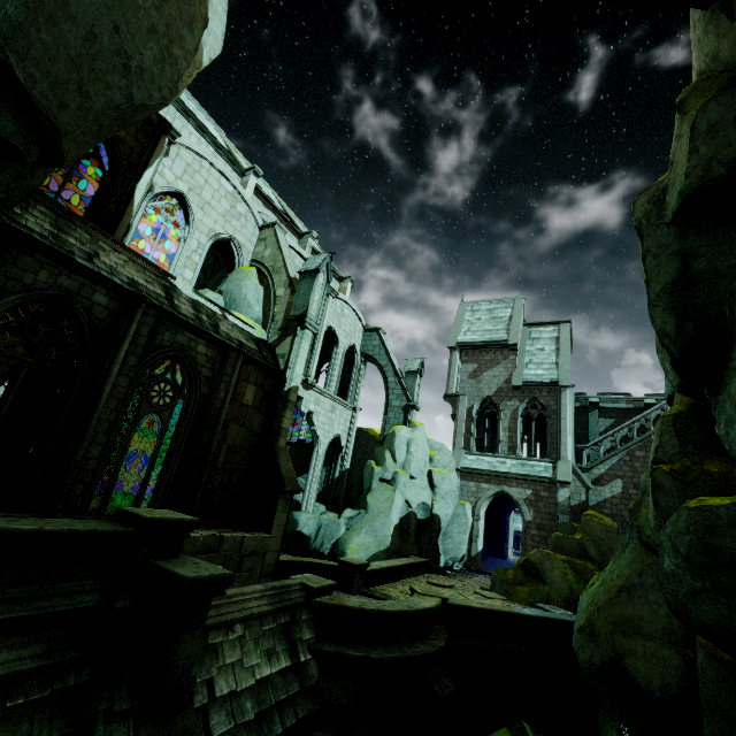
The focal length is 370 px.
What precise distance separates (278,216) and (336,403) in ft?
44.2

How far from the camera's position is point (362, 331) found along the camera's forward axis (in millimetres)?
28641

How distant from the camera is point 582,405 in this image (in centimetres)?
2730

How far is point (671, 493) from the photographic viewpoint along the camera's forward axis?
8.39 metres

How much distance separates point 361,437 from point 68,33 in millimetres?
23781

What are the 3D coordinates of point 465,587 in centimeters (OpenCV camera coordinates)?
(476, 1073, 1803)

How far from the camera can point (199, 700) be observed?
18.3ft

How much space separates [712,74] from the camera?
8102mm

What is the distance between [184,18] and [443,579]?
23.2 metres

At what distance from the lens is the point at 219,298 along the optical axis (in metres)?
16.5

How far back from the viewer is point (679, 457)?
29.7ft

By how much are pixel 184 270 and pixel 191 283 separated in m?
0.56

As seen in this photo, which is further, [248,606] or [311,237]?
[311,237]

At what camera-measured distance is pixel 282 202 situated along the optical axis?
101 feet

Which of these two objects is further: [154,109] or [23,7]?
[154,109]

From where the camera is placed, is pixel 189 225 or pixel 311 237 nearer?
pixel 189 225

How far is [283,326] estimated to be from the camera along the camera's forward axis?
15.6m

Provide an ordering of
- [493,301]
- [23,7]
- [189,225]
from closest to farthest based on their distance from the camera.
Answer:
[23,7] → [189,225] → [493,301]

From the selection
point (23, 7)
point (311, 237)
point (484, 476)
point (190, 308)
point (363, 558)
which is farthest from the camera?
point (311, 237)

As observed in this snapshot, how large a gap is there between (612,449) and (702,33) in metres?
23.7

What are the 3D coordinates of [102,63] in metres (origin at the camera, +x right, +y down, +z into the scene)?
(-5.06, -5.80, 7.02)

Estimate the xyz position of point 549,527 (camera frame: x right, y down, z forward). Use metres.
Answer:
(11.03, 9.70, 22.41)

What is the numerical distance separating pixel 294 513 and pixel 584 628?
16.0m
